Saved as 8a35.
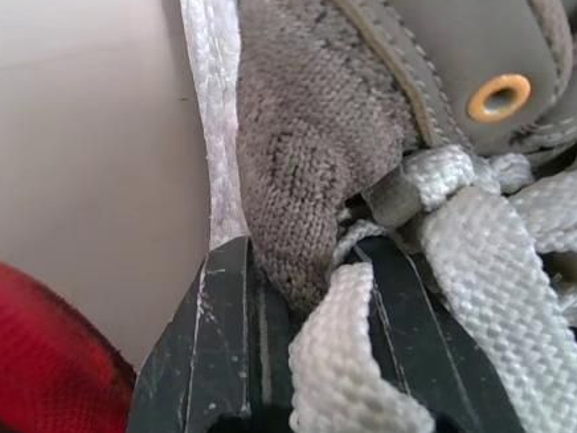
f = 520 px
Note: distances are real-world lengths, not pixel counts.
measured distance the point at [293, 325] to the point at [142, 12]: 10 centimeters
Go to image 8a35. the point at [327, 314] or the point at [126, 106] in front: the point at [327, 314]
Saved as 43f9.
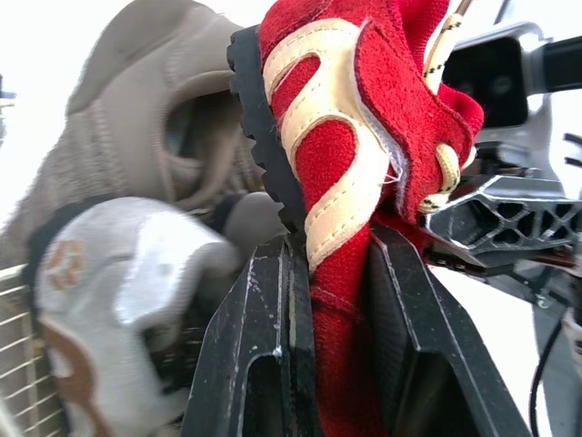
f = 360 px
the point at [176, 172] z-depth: 17 centimeters
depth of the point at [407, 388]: 6 centimeters
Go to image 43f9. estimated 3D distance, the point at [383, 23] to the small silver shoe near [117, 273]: 10 centimeters
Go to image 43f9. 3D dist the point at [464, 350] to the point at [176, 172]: 15 centimeters
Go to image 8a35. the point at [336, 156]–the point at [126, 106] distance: 8 centimeters
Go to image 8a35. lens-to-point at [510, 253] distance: 7 centimeters
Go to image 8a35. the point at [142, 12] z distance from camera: 13 centimeters
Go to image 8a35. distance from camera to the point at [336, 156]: 7 centimeters
